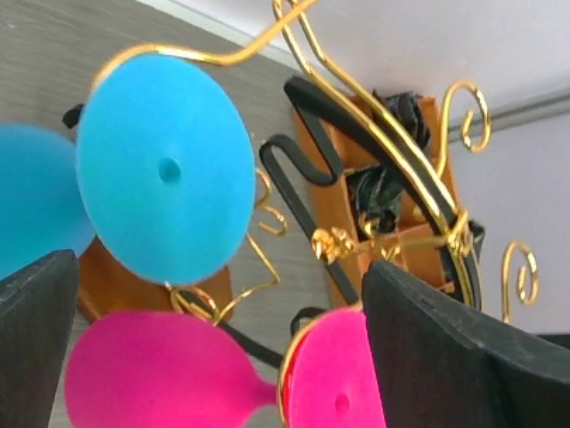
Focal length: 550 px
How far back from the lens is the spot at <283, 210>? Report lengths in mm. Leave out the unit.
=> 617
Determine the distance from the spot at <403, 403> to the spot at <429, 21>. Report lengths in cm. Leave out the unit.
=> 59.3
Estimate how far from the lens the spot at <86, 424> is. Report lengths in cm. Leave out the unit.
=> 30.1
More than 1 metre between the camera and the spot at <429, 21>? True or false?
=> false
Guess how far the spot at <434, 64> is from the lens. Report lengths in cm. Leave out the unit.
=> 73.8
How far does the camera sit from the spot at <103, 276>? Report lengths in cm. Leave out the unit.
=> 43.4
